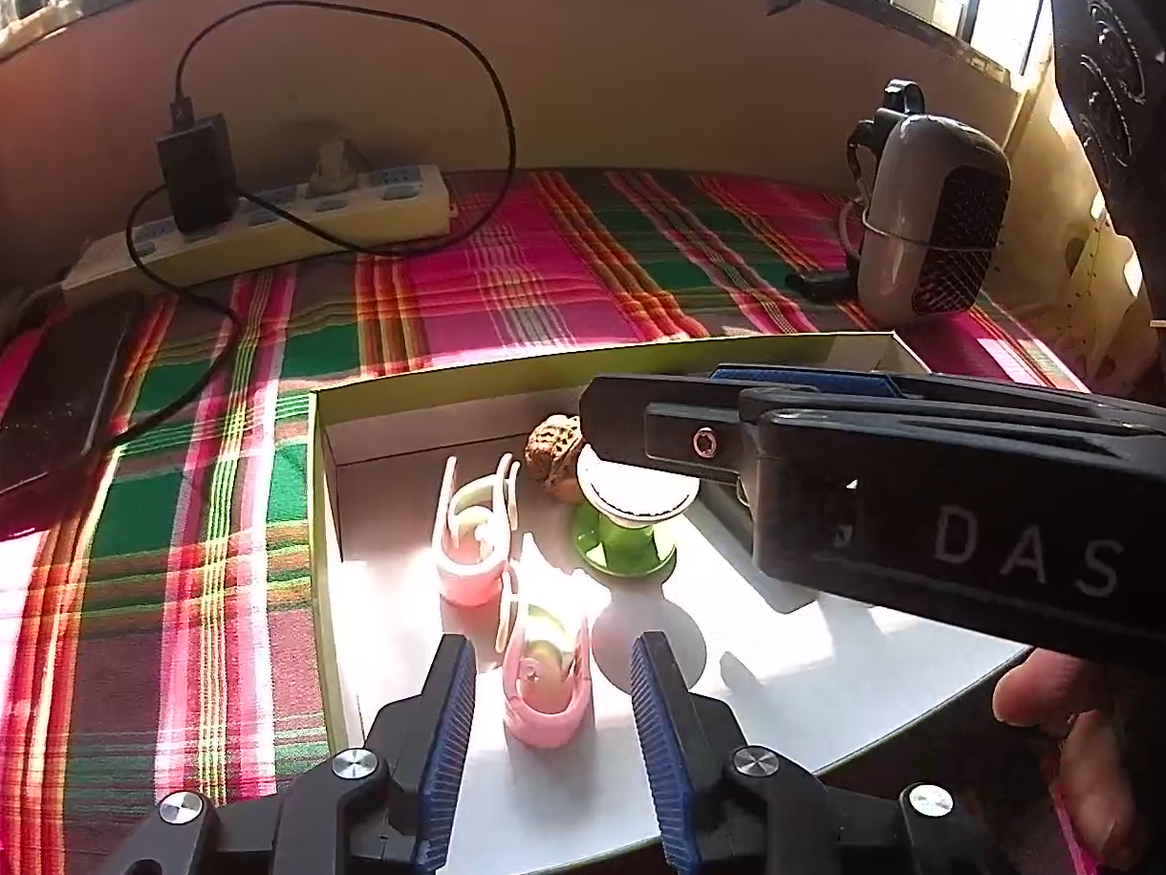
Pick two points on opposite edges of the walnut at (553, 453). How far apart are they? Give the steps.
Physical size ≈ 2.5 cm
Opposite edges: (553, 415), (553, 494)
Size in the image = 494 - 415 = 79 px
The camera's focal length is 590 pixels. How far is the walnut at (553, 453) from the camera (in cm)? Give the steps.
Distance from the camera = focal length * physical size / size in the image = 590 * 2.5 / 79 = 18.7 cm
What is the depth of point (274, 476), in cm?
19.7
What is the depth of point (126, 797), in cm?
12.0
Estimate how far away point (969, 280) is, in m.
0.28
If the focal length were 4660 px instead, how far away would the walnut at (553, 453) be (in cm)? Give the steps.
Distance from the camera = focal length * physical size / size in the image = 4660 * 2.5 / 79 = 147.5 cm
